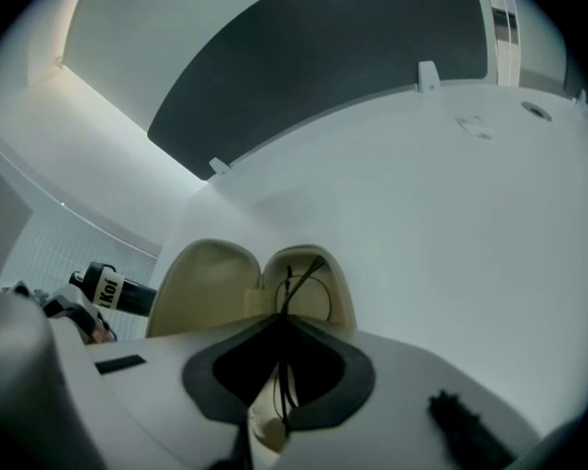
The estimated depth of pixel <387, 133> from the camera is 7 inches.
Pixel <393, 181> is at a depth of 6 inches.
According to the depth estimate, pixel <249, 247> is 8 inches from the camera.
